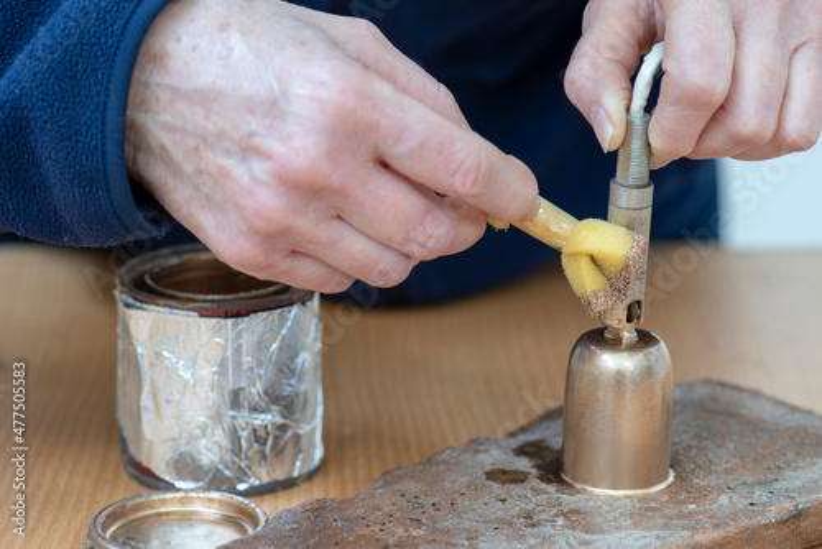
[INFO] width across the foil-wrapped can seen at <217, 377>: 8 centimetres.
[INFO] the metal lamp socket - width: 4 centimetres.
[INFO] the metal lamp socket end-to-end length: 6 centimetres.
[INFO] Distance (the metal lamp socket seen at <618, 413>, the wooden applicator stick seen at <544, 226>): 7 centimetres.
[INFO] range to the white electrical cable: 57 centimetres.
